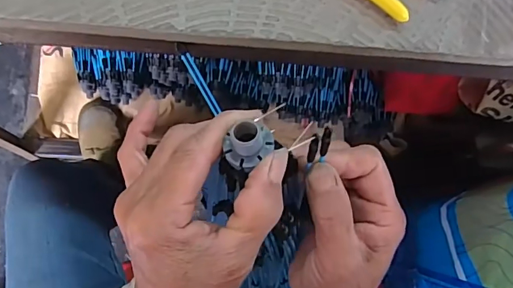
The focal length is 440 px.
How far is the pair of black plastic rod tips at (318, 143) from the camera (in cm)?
22.1
